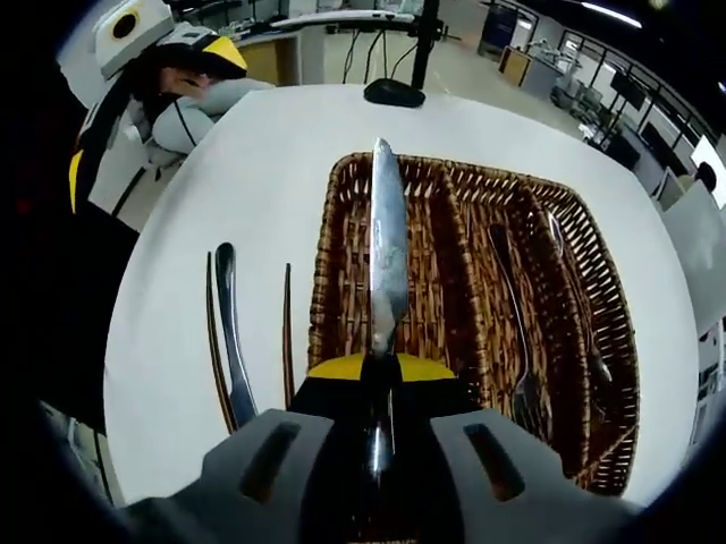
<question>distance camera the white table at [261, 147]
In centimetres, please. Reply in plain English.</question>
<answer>It's about 24.9 cm away.</answer>
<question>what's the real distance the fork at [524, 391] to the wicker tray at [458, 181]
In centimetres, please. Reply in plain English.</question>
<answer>Roughly 17.6 cm in a straight line.</answer>
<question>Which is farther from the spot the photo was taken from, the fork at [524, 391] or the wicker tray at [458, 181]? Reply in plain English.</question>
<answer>Looks like the wicker tray.</answer>
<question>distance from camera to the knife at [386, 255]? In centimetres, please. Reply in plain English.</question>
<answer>11.4 cm from the camera.</answer>
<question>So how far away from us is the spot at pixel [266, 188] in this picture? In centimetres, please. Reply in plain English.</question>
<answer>Its depth is about 21.2 cm.</answer>
